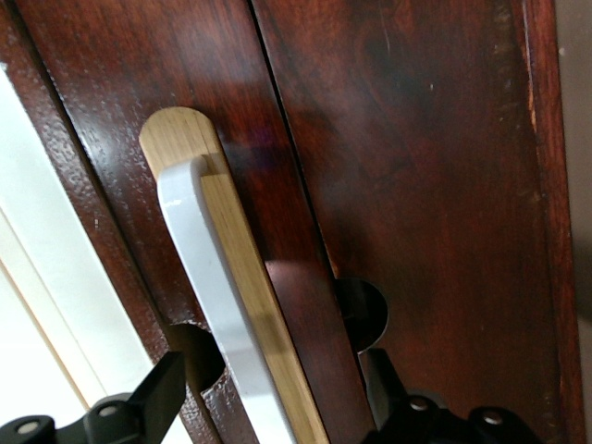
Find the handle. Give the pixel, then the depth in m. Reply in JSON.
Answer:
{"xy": [217, 305], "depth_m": 0.128}

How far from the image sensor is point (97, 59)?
13.1cm

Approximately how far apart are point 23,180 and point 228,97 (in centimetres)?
9.0

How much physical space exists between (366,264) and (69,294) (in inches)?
5.25

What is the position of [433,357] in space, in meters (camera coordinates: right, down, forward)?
(0.067, 0.065, 0.177)

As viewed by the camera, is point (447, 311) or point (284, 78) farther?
point (447, 311)

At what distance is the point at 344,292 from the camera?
0.539ft

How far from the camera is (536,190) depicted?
0.156 meters

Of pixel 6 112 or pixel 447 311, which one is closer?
pixel 6 112

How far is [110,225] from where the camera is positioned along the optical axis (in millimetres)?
150

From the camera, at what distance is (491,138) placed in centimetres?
14.8

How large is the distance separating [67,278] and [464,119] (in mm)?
183

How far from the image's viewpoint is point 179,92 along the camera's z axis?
0.136 m

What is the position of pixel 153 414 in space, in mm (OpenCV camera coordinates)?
(-48, 61, 117)

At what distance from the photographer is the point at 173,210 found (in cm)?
11.8

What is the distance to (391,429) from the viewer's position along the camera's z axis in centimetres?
9.0

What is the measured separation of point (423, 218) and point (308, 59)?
81 mm

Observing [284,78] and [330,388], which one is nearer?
[284,78]
